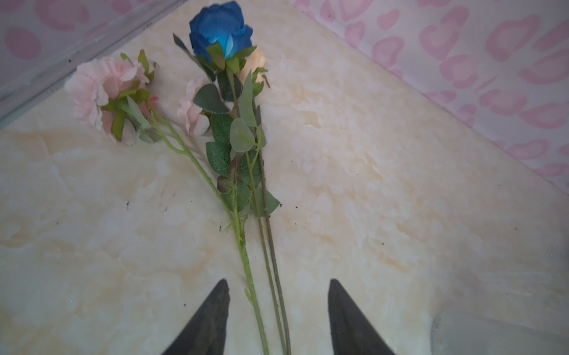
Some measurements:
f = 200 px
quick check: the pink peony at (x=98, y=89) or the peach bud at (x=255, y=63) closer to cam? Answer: pink peony
